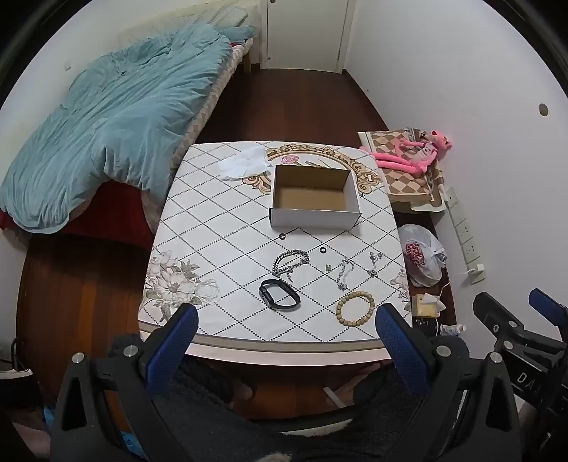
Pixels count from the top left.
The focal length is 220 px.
distance from camera to the patterned table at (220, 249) in cm?
Approximately 43 cm.

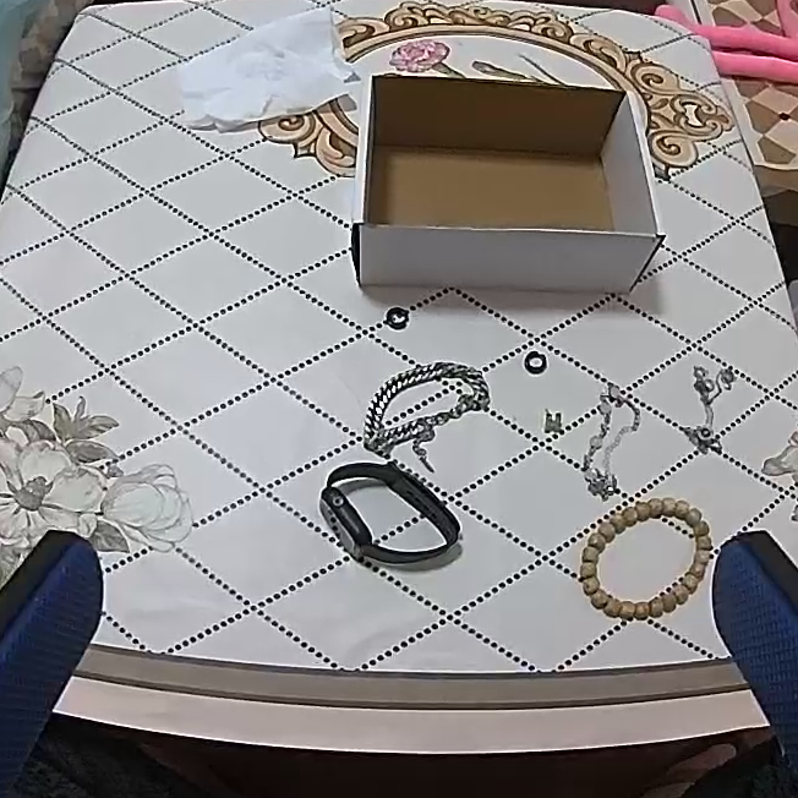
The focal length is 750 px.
distance from camera to the patterned table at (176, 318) in cm?
Approximately 45 cm.

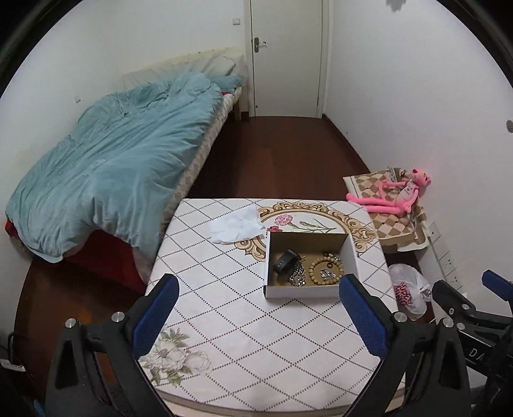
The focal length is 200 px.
distance from camera to the patterned table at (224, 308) in cm?
Approximately 36 cm.

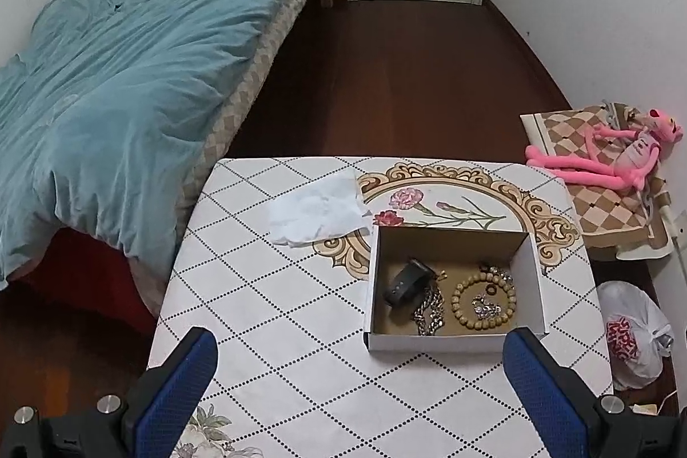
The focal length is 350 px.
distance from camera to the worktop in cm?
Approximately 33 cm.

